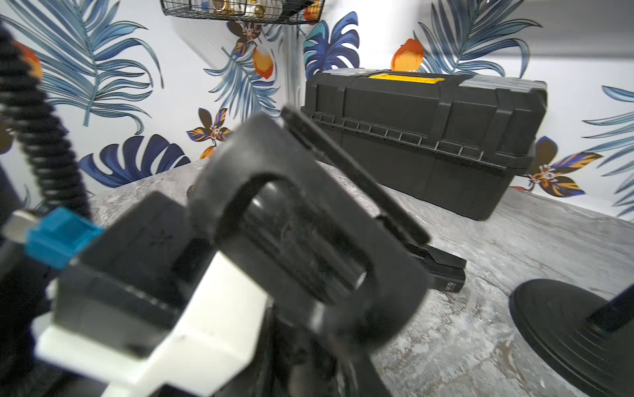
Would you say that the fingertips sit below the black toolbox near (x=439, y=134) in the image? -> Yes.
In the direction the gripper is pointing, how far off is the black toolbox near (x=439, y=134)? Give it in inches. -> Roughly 11.5 in ahead of the tips.
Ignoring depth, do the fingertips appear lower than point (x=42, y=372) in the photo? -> No.
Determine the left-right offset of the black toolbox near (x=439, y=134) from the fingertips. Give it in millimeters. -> Looks like 206 mm to the right.
